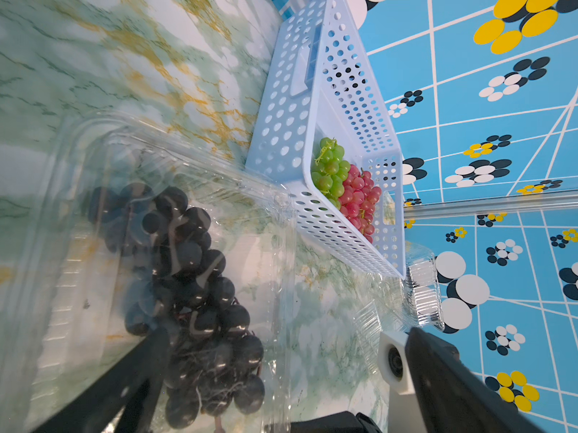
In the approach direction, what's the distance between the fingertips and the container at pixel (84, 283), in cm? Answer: 3.8 cm.
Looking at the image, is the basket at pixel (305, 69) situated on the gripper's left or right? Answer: Right.
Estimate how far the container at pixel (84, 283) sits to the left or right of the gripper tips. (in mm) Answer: Left by 109 mm.
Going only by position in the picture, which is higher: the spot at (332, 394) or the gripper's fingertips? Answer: The gripper's fingertips.
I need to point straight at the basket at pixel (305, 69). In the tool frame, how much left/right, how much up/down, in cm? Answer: Right by 2.3 cm, up by 9.0 cm.
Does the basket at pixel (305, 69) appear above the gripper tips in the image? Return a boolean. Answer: True.
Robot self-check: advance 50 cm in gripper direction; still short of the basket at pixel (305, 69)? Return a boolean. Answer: False
